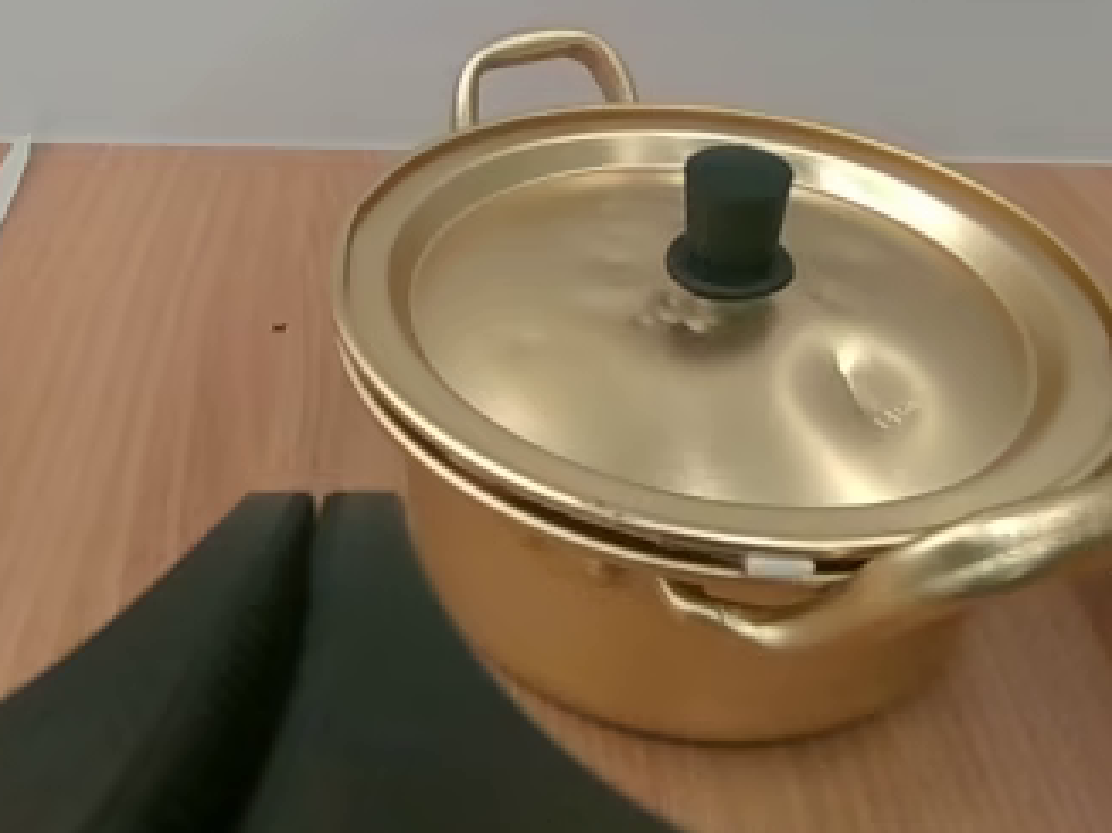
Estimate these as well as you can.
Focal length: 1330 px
Question: If the ratio of the length of the black knob to the length of the pot seen at <746, 396> were reported as less than 1, would that be an error?
Answer: no

Question: To wedge a folded napkin into the gap between the black knob and the gold lid, which side of the black knob should it go against, from the camera's view: left or right?
Answer: right

Question: If the photo were rotated 180 degrees, which side would the black knob end up on, right or left?
Answer: left

Question: Would recording the width of the black knob in place of the width of the pot seen at <746, 396> overestimate or underestimate the true width of the pot seen at <746, 396>?
Answer: underestimate

Question: If the camera had to dodge the gold lid, which way should it dodge, right or left?
Answer: left

